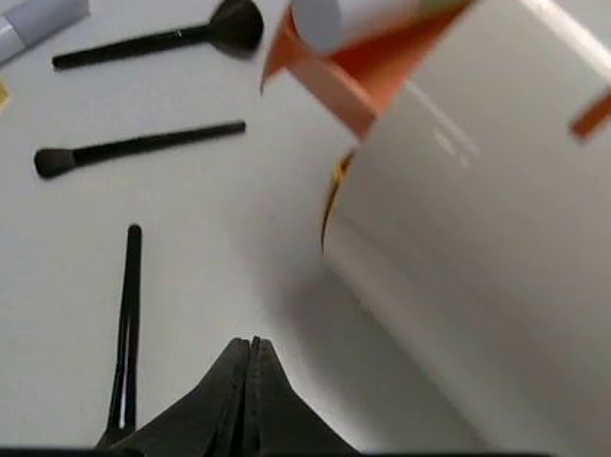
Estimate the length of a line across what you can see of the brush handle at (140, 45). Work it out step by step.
Physical span ~ 14.0 cm
Edges: (52, 63), (209, 31)
Span in pixels = sqrt((209 - 52)**2 + (63 - 31)**2) = 160 px
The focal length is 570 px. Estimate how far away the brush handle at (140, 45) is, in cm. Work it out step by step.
Distance from the camera = focal length * physical span / span in pixels = 570 * 14.0 / 160 = 49.9 cm
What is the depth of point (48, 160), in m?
0.453
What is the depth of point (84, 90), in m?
0.489
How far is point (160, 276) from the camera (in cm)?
42.2
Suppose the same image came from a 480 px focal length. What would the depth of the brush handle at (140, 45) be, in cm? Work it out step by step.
Distance from the camera = focal length * physical span / span in pixels = 480 * 14.0 / 160 = 42.0 cm
